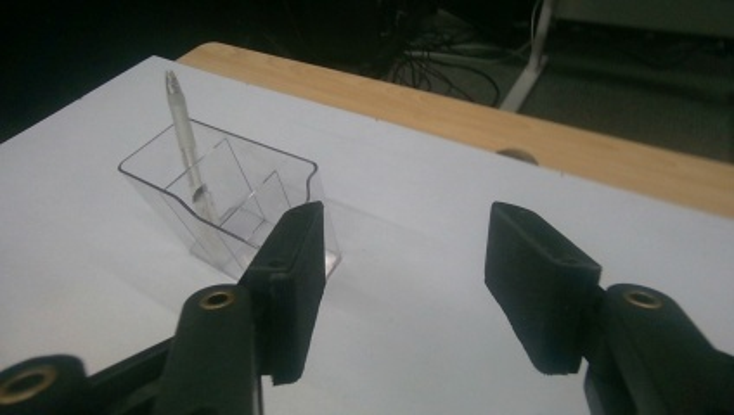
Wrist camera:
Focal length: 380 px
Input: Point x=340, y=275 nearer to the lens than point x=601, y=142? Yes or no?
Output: yes
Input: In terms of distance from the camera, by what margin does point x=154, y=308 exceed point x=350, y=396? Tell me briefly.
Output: Point x=154, y=308 sits 5.5 cm further back.
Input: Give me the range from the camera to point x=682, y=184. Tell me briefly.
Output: It's about 34.4 cm away.
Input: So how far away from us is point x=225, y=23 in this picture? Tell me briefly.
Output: About 124.7 cm from the camera.
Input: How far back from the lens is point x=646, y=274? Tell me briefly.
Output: Somewhere near 27.4 cm.
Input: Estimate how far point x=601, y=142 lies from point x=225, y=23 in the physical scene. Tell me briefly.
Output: My estimate is 124.4 cm.
